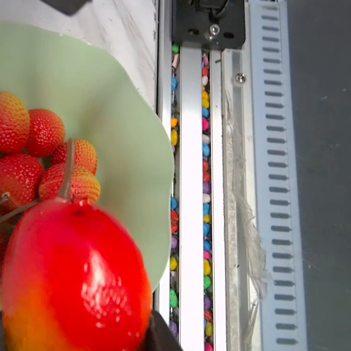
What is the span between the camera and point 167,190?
0.205 m

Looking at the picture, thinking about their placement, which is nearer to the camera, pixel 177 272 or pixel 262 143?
pixel 177 272

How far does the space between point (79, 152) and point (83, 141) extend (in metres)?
0.012

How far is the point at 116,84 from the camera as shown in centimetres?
21.1

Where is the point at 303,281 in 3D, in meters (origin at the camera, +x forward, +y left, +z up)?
(0.312, -0.105, -0.087)

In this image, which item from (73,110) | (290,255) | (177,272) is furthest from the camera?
(290,255)

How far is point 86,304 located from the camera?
7.3 cm

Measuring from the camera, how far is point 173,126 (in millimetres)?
295

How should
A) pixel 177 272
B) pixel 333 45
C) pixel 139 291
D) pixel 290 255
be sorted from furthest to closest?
pixel 333 45 → pixel 290 255 → pixel 177 272 → pixel 139 291

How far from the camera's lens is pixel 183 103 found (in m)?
0.298

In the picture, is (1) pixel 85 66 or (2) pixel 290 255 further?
(2) pixel 290 255

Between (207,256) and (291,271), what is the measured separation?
75 millimetres

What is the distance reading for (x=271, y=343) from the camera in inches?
11.52

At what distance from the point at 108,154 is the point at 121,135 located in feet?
0.061

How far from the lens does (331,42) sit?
364 mm

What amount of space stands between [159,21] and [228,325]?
0.274 metres

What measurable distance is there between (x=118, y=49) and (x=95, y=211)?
0.229m

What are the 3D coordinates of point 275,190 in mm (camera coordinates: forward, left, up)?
(316, -85, -12)

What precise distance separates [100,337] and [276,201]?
0.866 ft

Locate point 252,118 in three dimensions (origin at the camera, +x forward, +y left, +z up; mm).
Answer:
(319, -68, 52)

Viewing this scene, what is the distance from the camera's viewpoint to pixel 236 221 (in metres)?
0.297

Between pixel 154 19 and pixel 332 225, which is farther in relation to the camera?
pixel 332 225

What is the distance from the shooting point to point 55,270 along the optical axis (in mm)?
72
